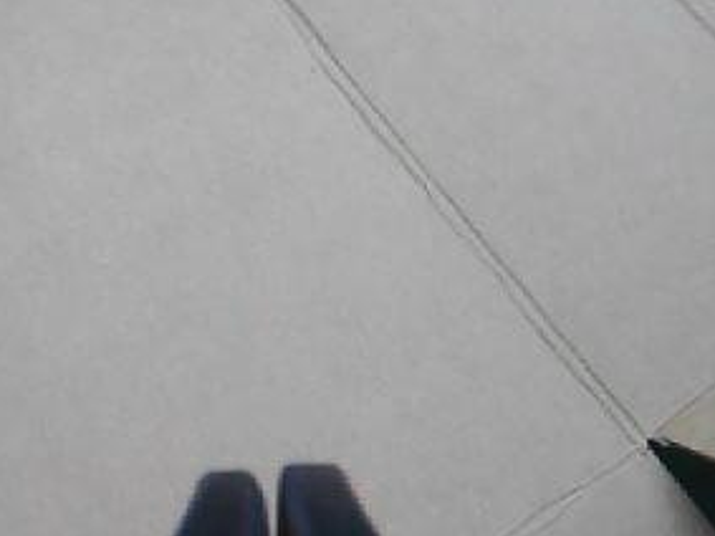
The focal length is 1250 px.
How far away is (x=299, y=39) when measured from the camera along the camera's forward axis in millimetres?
373

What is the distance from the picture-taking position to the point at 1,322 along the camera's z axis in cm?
31.1

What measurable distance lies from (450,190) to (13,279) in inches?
4.91

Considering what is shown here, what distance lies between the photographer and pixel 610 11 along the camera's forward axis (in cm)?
40.2

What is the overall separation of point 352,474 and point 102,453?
62mm

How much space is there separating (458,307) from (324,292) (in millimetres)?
37

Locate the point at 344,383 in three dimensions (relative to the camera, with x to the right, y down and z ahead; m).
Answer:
(-0.003, 0.030, 0.323)

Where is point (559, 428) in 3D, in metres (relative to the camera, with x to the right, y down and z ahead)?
(0.052, 0.041, 0.330)

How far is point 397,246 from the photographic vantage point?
346 millimetres

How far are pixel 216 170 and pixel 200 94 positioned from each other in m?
0.026

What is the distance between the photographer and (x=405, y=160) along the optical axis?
364mm

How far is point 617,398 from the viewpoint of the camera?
1.108ft

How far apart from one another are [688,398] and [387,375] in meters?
0.082

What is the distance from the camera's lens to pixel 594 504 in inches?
12.67

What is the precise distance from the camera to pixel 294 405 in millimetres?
317

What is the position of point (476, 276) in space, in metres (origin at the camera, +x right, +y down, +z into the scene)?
(0.032, 0.002, 0.346)

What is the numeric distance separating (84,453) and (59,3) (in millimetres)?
139

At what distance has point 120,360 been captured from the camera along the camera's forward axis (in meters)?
0.313
